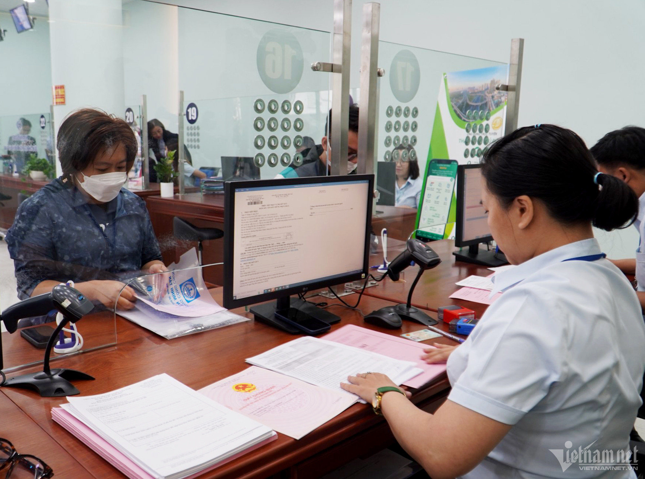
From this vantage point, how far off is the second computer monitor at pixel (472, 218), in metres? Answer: about 2.503m
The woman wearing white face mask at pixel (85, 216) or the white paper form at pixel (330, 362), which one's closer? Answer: the white paper form
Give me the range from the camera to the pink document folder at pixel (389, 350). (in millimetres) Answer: about 1706mm
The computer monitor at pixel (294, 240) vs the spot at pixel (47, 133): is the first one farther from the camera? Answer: no
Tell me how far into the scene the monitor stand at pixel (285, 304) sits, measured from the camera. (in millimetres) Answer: about 1883mm
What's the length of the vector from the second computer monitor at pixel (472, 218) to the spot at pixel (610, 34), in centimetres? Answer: about 143.9cm
